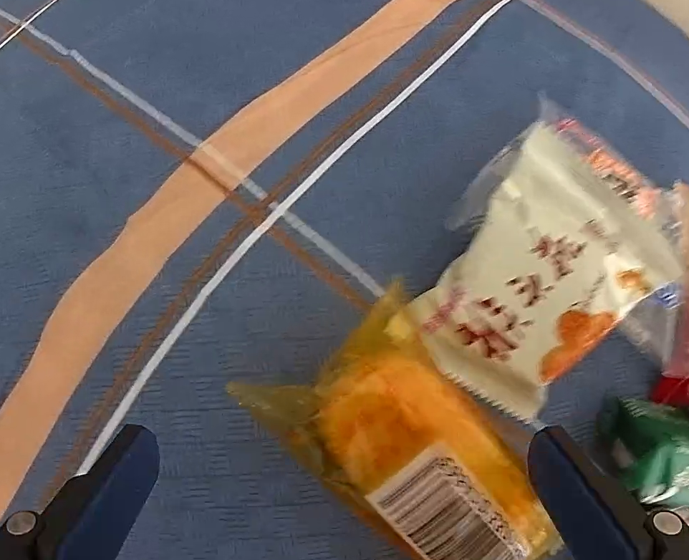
I'm trying to figure out if pixel column 226, row 433 or pixel column 169, row 81 is closer to the camera. Which? Answer: That would be pixel column 226, row 433.
How far back from the lens is pixel column 508, row 53 (inches)? Answer: Around 8in.
Guess how far pixel column 370, row 467 is from the lens. Measure in inches. Answer: Its depth is about 4in.
depth of pixel column 183, row 235
Measure in inches. Answer: It's 6in away.
